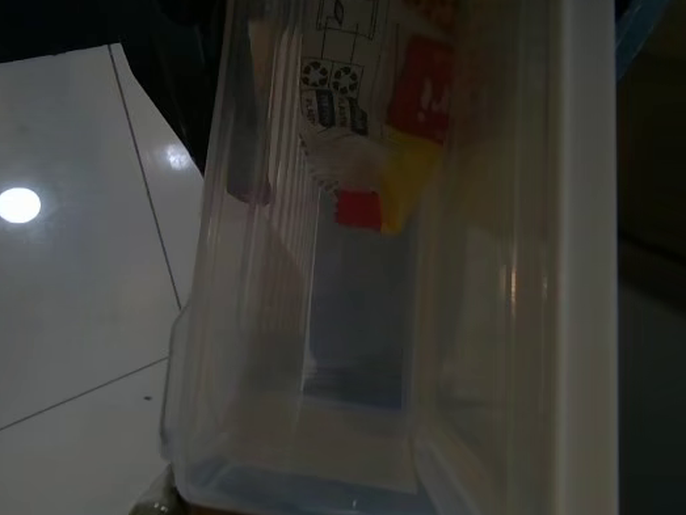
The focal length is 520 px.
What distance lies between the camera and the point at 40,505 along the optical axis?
35.46 inches

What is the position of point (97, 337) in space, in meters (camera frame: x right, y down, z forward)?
(-0.405, 0.132, 0.841)

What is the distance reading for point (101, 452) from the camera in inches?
36.74

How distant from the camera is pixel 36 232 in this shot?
71.7 centimetres

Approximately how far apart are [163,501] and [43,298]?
55.2 centimetres

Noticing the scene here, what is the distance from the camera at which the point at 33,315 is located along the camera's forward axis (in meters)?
0.768

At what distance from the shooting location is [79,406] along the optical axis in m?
0.869

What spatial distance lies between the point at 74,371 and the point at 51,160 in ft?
1.179

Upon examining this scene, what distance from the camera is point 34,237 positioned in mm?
721

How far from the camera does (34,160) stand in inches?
26.54

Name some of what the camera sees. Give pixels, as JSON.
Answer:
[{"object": "container wall", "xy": [464, 270]}]

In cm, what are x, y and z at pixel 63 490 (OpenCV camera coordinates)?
(-50.7, 42.4, 91.8)

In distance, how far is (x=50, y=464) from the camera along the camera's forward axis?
880 mm

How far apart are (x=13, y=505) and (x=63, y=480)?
0.273ft

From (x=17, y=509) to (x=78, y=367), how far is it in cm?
29.0
